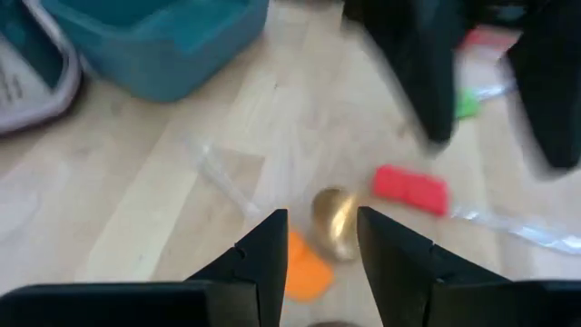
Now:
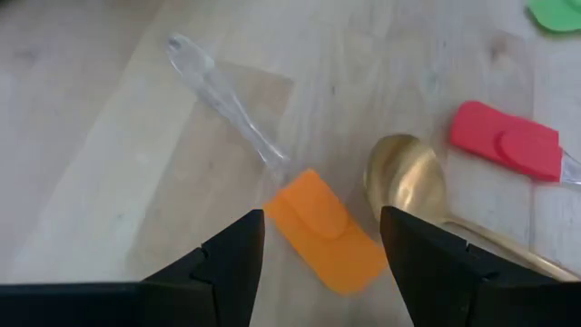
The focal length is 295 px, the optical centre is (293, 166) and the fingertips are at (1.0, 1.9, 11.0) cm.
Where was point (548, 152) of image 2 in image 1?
[441, 195]
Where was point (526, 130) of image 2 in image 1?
[425, 182]
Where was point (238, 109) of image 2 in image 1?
[226, 180]
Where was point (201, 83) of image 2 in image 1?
[201, 163]
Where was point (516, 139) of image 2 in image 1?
[419, 188]
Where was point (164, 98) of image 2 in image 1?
[175, 174]
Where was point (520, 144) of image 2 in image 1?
[423, 191]
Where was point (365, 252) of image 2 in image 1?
[317, 270]
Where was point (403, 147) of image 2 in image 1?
[343, 198]
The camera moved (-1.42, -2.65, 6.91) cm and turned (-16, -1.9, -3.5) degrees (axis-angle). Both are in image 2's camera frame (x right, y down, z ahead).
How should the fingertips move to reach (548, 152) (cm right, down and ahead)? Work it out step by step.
Match in image 1: (441, 195)
Lens distortion: small
Corrected for the turn = (441, 195) rotated by (16, 1.9, 3.5) degrees = (455, 121)
Parallax in x = 455 - 548 = -93 px
Pixels from centre = 455 - 293 = 162 px
Depth = (focal length · move right - pixels from centre · move ahead) / parallax = (295 · (-1.42) - 162 · 6.91) / (-93) = (-418.9 - 1119.42) / (-93) = -1538.32 / (-93) = 16.5 cm
Right of the camera ≈ 14.5 cm
Down from the camera ≈ -0.8 cm
Offset = (right, down, depth) - fingertips = (14.5, -0.8, 16.5) - (1.0, 1.9, 11.0) = (13.5, -2.7, 5.5) cm
Between the fingers? no
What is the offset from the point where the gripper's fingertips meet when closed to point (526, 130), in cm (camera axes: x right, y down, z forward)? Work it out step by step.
Match in image 1: (425, 182)
Lens distortion: small
Corrected for the turn = (425, 182) rotated by (16, 1.9, 3.5) degrees = (441, 107)
Parallax in x = 441 - 526 = -85 px
Pixels from centre = 441 - 293 = 148 px
Depth = (focal length · move right - pixels from centre · move ahead) / parallax = (295 · (-1.42) - 148 · 6.91) / (-85) = (-418.9 - 1022.68) / (-85) = -1441.58 / (-85) = 17.0 cm
Right of the camera ≈ 13.7 cm
Down from the camera ≈ -2.1 cm
Offset = (right, down, depth) - fingertips = (13.7, -2.1, 17.0) - (1.0, 1.9, 11.0) = (12.7, -4.0, 6.0) cm
Between the fingers? no
